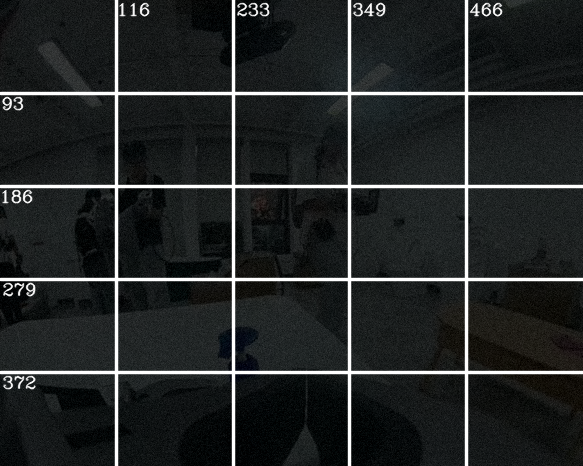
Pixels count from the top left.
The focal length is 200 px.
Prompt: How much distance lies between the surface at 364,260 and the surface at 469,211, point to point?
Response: Roughly 170 centimeters.

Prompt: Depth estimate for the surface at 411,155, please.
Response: Roughly 278 centimeters.

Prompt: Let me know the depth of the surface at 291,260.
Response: Roughly 364 centimeters.

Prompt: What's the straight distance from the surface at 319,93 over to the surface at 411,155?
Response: Roughly 166 centimeters.

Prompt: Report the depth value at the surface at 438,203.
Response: Roughly 235 centimeters.

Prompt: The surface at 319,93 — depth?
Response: Roughly 228 centimeters.

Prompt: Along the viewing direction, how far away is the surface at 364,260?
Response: Roughly 310 centimeters.

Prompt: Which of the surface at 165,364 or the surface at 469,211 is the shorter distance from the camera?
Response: The surface at 165,364.

